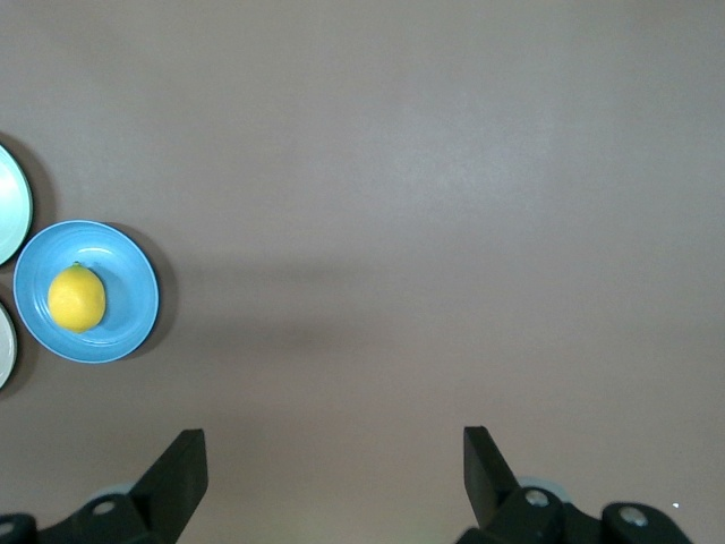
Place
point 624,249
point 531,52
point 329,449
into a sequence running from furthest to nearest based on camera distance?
1. point 329,449
2. point 624,249
3. point 531,52

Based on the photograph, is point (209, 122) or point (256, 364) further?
point (256, 364)

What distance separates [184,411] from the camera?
2.109 ft

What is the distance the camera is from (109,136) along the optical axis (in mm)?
584

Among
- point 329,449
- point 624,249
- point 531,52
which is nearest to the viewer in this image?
point 531,52

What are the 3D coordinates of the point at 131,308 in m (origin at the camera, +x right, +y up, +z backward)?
(-0.326, -0.049, -0.609)

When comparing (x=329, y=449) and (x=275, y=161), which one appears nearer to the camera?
(x=275, y=161)

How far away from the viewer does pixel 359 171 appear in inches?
22.95

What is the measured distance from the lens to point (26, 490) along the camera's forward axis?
0.670 metres

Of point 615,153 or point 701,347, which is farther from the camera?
point 701,347

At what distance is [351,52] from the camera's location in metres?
0.560

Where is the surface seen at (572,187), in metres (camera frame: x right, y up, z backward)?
(0.275, 0.114, -0.579)

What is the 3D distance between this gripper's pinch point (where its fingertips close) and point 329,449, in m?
0.524

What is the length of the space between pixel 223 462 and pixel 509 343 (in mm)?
456

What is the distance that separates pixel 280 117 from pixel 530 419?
1.798 ft

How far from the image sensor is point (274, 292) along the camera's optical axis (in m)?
0.612

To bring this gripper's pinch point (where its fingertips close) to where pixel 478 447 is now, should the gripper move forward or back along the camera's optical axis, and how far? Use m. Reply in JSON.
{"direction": "back", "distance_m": 0.031}

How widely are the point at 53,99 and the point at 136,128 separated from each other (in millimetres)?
115

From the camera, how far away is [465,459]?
0.147 metres

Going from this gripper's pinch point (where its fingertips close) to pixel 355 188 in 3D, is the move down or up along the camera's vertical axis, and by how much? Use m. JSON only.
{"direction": "up", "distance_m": 0.173}

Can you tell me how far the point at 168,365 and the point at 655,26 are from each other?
791 mm

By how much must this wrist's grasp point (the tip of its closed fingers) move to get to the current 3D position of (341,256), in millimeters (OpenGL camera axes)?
(-21, 83, -437)

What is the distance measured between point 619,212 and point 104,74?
2.317 ft

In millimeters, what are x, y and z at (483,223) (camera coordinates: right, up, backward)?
(159, 67, -589)

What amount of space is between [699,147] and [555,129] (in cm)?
19.0

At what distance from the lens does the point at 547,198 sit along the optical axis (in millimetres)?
582

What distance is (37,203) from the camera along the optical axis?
0.599 m
